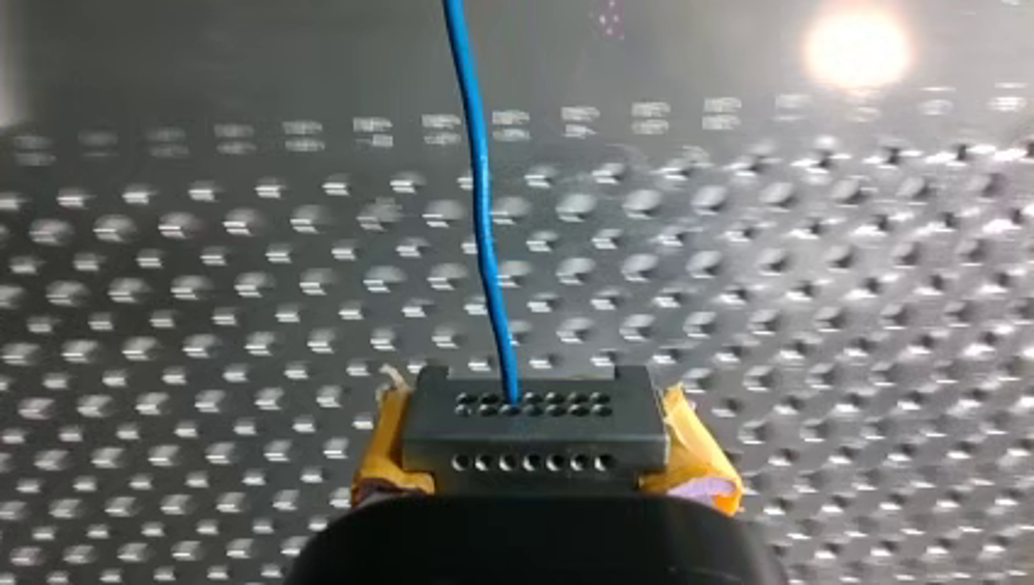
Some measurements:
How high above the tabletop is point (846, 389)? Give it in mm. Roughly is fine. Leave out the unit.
0
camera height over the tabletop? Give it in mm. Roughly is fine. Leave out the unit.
217
